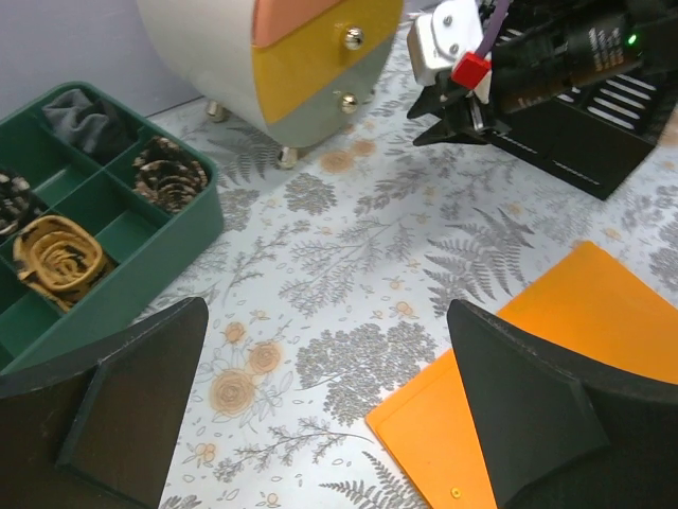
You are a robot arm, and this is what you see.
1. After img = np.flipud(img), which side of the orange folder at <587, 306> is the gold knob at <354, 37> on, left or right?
left
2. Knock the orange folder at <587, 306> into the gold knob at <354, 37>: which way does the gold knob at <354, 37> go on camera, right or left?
left
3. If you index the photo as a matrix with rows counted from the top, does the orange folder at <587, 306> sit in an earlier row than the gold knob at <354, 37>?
no
